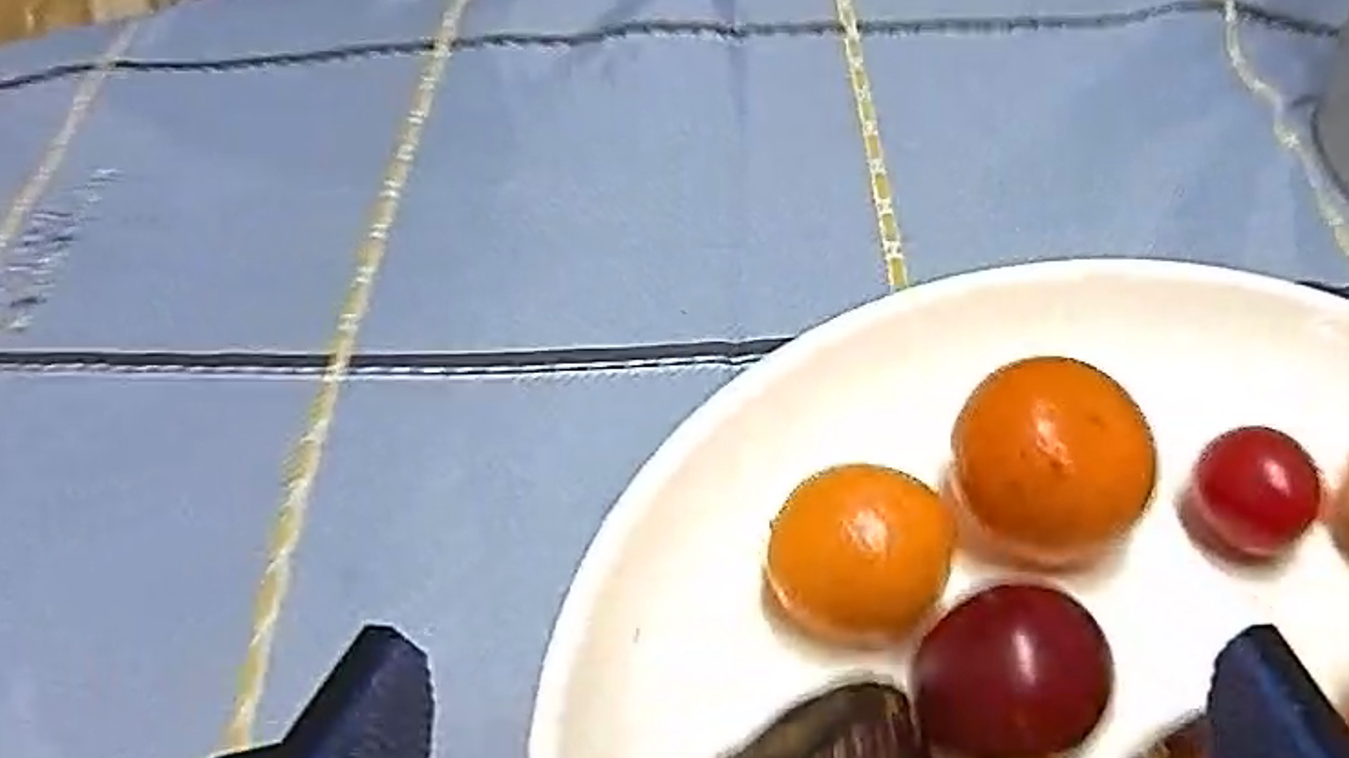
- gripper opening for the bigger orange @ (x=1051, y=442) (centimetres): 4.3
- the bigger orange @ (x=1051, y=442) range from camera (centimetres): 22.1
